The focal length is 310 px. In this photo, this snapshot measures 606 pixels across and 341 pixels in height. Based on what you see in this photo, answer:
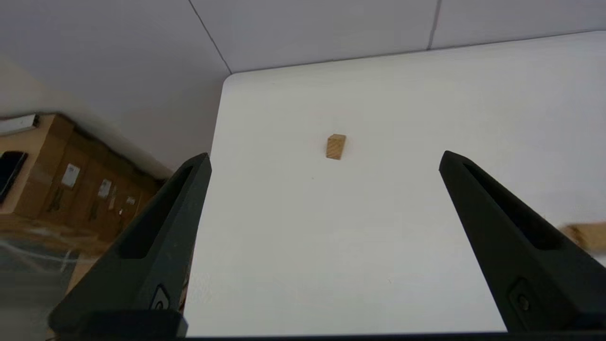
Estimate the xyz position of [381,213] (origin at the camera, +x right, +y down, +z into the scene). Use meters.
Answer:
(0.112, 0.059, 0.467)

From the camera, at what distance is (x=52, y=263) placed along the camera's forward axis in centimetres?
128.2

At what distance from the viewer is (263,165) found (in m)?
0.538

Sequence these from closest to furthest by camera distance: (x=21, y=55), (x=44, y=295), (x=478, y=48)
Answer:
(x=478, y=48), (x=21, y=55), (x=44, y=295)

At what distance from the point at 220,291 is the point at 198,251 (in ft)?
0.250

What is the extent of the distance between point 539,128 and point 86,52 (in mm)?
824

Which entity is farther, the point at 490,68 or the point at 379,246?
the point at 490,68

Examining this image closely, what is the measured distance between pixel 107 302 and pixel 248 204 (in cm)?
45.2

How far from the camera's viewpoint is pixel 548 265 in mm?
72

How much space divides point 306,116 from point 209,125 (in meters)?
0.373

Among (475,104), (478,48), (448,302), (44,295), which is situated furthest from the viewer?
(44,295)

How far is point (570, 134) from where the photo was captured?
46.5 centimetres

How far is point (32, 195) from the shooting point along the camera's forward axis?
81.8 cm

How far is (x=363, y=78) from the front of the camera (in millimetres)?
578

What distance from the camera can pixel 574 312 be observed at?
63mm

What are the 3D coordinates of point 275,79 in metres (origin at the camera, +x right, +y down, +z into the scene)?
(-0.065, -0.193, 0.617)

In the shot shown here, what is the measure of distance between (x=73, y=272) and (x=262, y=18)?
141.0 cm

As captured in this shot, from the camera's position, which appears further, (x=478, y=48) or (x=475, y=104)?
(x=478, y=48)

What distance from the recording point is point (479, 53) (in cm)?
55.4

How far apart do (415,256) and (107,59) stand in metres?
0.679

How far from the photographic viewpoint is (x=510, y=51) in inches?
21.42

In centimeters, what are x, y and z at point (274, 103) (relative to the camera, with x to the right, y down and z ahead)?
(-6.3, -13.7, 59.1)

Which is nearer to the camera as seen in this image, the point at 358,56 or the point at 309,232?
the point at 309,232
